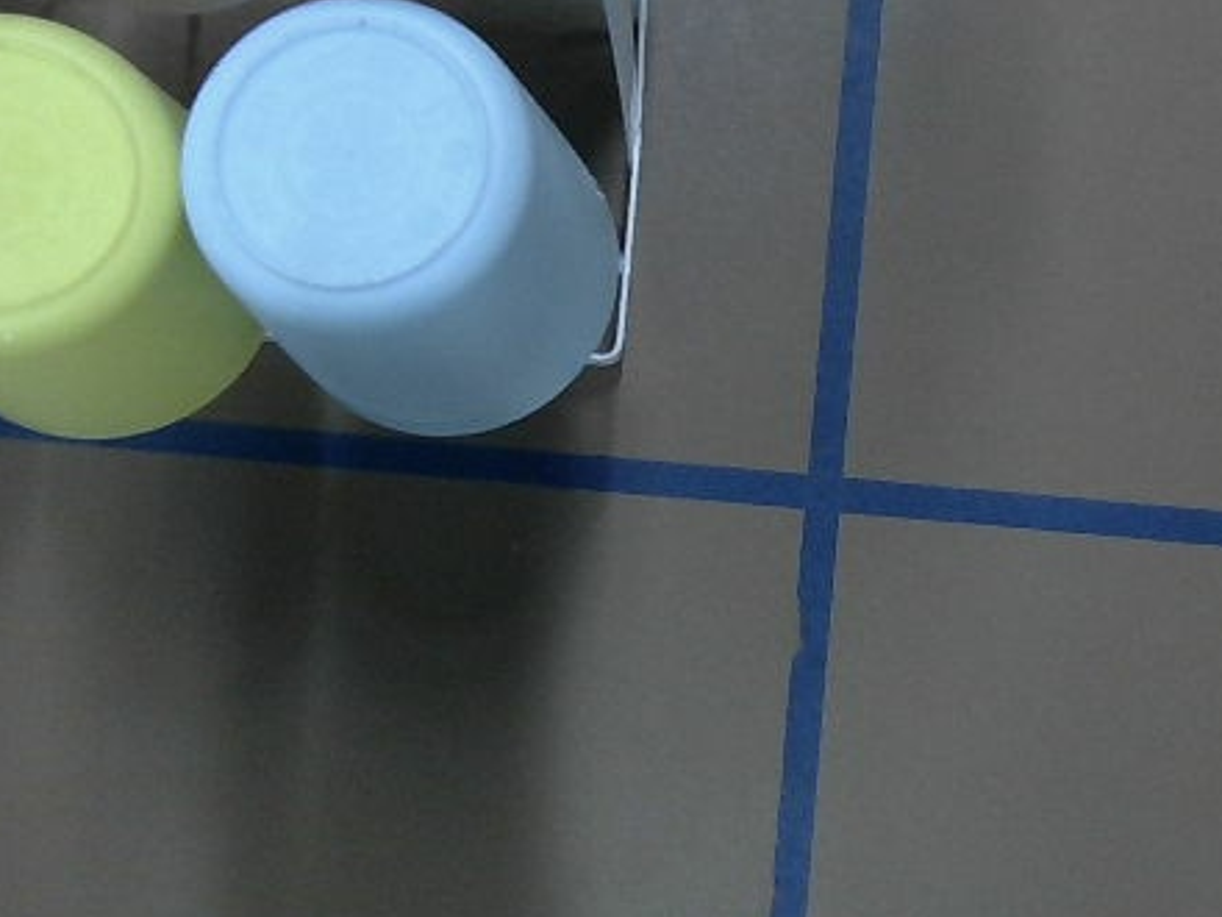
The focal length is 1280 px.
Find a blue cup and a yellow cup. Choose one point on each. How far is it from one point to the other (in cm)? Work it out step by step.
Blue cup: pixel (395, 212), depth ≈ 20.7 cm
Yellow cup: pixel (6, 212), depth ≈ 20.8 cm
Offset across the image ≈ 6.3 cm
Depth offset = 20.8 - 20.7 = 0.1 cm
Total distance = √(offset across the image² + depth offset²) = √(6.3² + 0.1²) = 6.3 cm
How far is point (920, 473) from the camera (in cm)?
36.1
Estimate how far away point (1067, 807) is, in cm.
35.3
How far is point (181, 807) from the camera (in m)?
0.349
